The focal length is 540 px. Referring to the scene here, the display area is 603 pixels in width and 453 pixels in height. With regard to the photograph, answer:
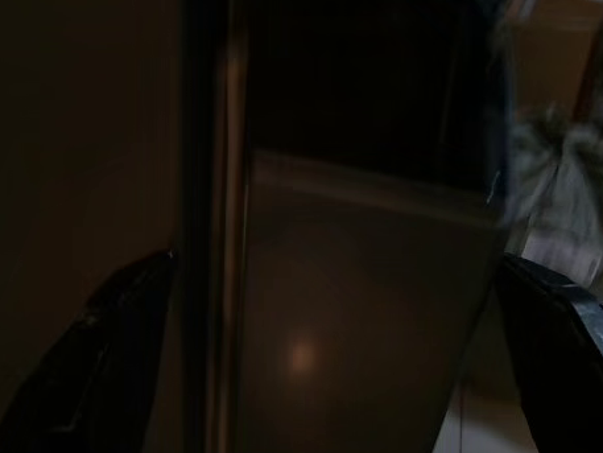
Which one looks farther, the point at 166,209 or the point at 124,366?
the point at 166,209

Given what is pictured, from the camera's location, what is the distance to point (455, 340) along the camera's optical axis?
10.6 cm

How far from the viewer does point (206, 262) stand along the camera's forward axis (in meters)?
0.12

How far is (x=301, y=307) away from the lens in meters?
0.12

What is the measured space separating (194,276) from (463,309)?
0.190ft

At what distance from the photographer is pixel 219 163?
0.343ft

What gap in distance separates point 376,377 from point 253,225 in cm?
4.6

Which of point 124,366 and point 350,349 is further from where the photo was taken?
point 350,349

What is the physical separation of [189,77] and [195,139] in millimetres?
12

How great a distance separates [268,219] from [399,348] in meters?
0.04

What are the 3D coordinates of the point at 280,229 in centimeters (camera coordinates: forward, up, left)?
(10.6, 0.0, 0.4)

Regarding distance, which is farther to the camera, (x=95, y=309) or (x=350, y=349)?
(x=350, y=349)

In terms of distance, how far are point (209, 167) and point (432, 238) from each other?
0.04m

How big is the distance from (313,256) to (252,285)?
0.68 inches

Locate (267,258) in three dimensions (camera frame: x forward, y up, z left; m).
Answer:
(0.112, -0.007, 0.007)

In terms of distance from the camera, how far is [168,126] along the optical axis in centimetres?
10.7

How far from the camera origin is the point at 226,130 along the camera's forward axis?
0.10 m

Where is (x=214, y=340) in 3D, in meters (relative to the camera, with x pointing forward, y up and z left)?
(0.127, -0.027, 0.020)

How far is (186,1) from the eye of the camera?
0.09 metres

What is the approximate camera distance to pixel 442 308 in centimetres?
10.2

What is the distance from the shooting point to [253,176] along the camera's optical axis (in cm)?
10.2
